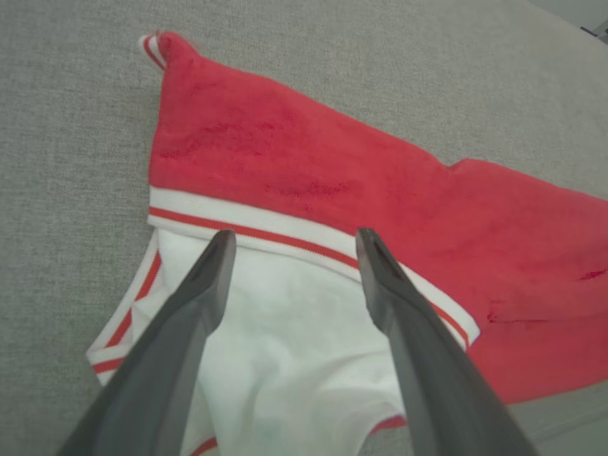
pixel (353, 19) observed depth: 215mm.
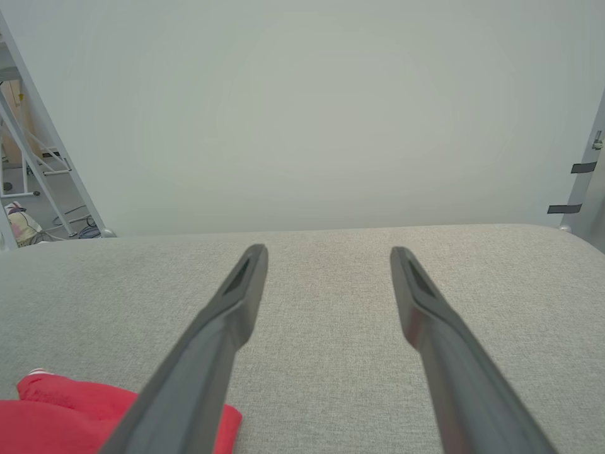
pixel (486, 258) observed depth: 403mm.
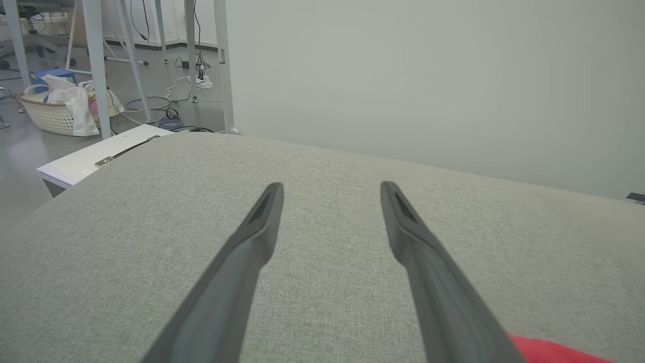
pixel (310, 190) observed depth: 325mm.
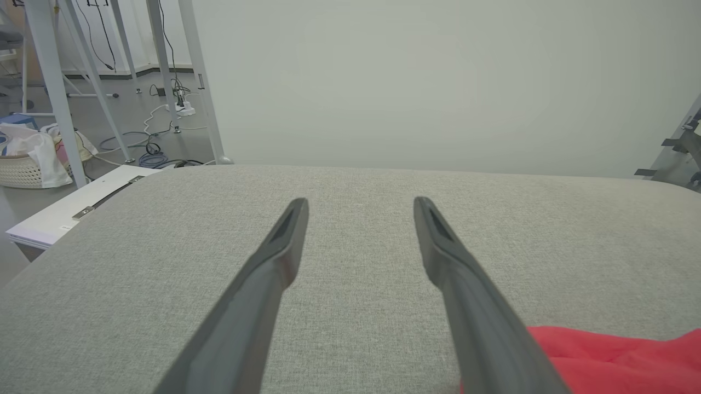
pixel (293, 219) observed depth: 89mm.
